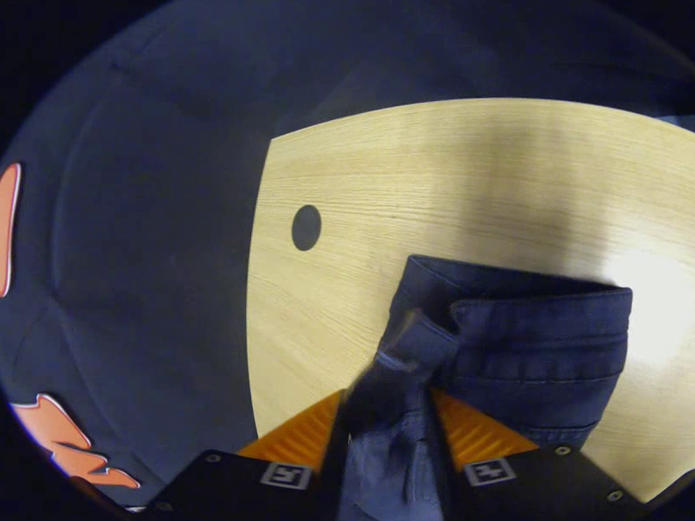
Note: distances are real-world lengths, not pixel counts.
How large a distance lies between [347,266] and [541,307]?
18.0 centimetres

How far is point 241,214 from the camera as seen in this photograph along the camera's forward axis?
14.75 inches

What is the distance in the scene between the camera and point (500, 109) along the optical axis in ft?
0.527

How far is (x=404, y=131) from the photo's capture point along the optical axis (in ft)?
0.740

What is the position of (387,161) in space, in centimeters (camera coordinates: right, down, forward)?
(3.5, -10.5, 23.9)

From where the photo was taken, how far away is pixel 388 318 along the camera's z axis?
0.753 ft

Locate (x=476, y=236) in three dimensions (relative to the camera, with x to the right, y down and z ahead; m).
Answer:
(0.090, -0.021, 0.178)

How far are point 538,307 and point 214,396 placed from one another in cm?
49.7

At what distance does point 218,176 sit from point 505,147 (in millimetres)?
335

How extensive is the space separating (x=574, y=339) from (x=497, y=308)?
0.056 m

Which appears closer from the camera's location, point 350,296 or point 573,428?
point 573,428

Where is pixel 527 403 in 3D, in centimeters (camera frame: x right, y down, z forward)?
(10.5, 9.5, 11.6)

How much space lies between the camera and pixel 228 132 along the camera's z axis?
31.5 centimetres

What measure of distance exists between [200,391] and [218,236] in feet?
0.950

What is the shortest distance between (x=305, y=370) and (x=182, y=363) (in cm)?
20.5

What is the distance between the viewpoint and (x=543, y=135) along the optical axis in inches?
5.45

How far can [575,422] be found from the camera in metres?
0.091

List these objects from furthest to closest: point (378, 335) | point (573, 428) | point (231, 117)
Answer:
point (231, 117)
point (378, 335)
point (573, 428)

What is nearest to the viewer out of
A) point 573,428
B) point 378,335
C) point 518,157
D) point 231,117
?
point 573,428

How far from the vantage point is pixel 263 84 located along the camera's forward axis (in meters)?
0.319

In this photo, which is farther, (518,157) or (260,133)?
(260,133)

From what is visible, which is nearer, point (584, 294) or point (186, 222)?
point (584, 294)

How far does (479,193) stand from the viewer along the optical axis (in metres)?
0.177
